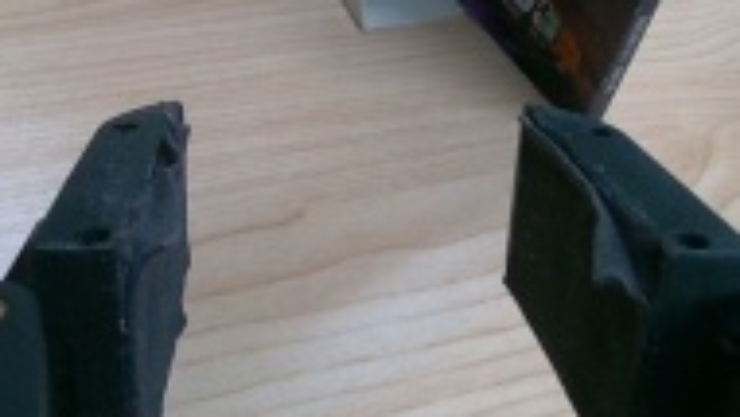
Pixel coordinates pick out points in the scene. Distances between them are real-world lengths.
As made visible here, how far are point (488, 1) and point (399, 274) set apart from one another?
12.2 centimetres

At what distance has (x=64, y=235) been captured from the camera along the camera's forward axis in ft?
0.24

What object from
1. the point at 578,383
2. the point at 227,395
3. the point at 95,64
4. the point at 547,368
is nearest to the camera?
the point at 578,383

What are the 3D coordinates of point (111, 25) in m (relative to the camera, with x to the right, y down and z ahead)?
(-0.076, -0.053, 0.237)

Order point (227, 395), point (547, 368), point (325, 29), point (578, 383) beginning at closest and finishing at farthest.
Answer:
point (578, 383) → point (227, 395) → point (547, 368) → point (325, 29)

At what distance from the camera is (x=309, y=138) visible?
25.1cm

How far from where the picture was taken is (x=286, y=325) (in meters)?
0.22

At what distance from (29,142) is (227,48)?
0.07m

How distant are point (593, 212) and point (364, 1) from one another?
0.21 meters

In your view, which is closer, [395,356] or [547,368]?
[395,356]

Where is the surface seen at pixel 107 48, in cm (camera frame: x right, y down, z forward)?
(-7.6, -4.6, 23.3)

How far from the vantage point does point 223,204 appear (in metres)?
0.23

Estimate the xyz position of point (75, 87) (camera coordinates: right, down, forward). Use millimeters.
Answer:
(-80, -33, 221)

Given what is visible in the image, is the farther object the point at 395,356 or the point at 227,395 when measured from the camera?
the point at 395,356

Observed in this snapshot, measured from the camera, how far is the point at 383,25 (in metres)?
0.29

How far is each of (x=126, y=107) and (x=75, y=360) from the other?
0.534 feet

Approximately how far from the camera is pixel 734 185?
1.096 feet

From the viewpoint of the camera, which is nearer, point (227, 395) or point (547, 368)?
point (227, 395)

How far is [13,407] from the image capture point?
0.06 metres

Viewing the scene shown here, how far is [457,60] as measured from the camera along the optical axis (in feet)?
0.98

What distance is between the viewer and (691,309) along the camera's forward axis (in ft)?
0.25

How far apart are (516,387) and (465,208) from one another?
5.5cm

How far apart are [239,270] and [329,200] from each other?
1.47 inches
